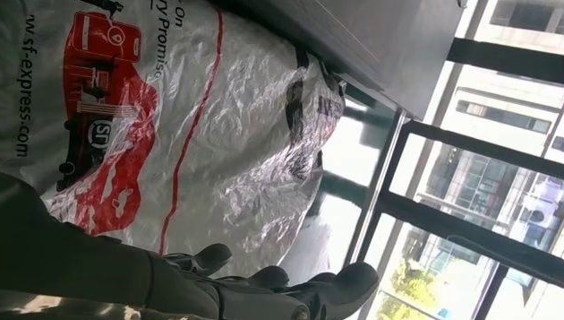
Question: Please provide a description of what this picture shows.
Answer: The picture shows dark robotic fingers beside a shiny white plastic parcel bag with red and black printing, with large framed windows and buildings visible beyond.

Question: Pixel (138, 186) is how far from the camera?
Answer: 10.5 in.

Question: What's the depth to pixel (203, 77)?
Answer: 10.8 in.

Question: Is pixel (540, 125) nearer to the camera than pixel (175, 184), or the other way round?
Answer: Pixel (175, 184).

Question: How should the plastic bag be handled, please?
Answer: It should be gripped gently but securely, so that the thin plastic does not tear or slip.

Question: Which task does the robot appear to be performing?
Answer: The robot appears to be handling a courier parcel.

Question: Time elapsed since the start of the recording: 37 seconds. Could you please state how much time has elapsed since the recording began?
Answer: The elapsed time is 37 seconds.

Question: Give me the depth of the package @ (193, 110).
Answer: 10.9 in.

